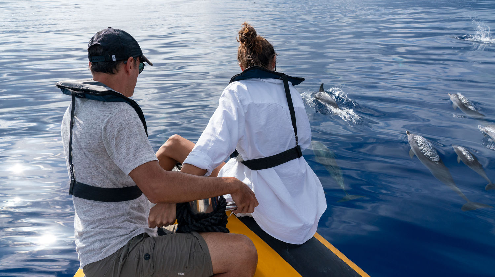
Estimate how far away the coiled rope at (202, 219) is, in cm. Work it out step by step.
Edge pixels: (176, 216), (227, 216)
True size ~ 32.7 cm
Size in pixels = 227 - 176 = 51 px
Focal length ~ 350 px
Depth = focal length * true size / size in pixels = 350 * 32.7 / 51 = 224.4 cm
